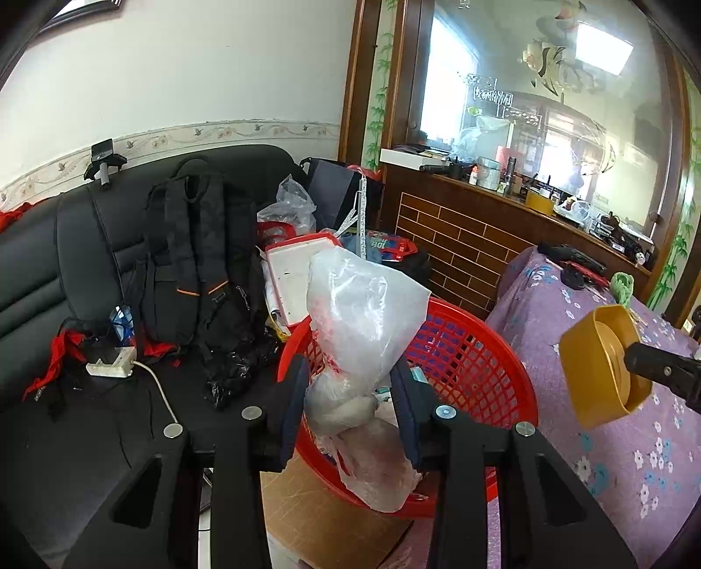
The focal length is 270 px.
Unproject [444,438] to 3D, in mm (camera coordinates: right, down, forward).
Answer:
(28, 43, 67)

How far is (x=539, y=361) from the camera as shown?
25.0 cm

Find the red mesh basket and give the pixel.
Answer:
(473, 363)

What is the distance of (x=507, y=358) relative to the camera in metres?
0.212

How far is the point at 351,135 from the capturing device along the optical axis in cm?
117.7

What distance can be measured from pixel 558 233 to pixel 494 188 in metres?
0.304

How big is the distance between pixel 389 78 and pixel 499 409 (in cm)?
124.2

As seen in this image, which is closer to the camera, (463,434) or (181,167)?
(463,434)

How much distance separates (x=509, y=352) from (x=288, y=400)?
0.212m

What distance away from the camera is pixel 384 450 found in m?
0.096

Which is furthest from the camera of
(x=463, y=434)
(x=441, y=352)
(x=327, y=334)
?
(x=441, y=352)

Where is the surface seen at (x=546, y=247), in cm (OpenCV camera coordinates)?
(50.3, -11.0, 54.4)

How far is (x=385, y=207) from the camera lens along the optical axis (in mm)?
1176

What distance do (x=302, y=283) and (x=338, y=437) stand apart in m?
0.619

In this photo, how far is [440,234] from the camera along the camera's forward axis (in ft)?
3.305

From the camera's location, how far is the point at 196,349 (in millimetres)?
608

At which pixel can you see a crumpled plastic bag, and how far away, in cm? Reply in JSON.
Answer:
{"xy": [359, 314], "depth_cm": 9.2}

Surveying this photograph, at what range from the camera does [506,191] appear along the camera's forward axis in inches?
33.52

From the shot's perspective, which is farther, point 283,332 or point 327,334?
point 283,332
